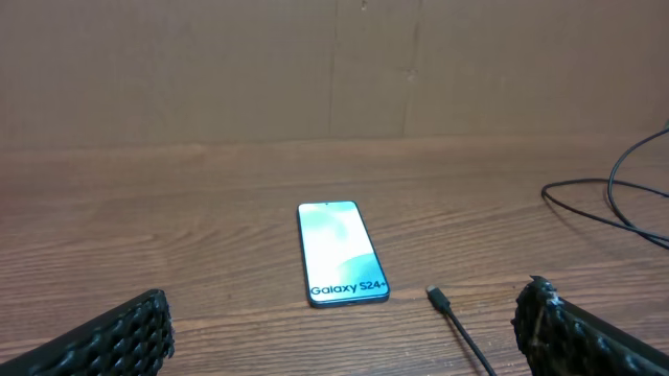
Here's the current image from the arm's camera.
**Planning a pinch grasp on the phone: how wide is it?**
7 centimeters.

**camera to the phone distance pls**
32 centimeters.

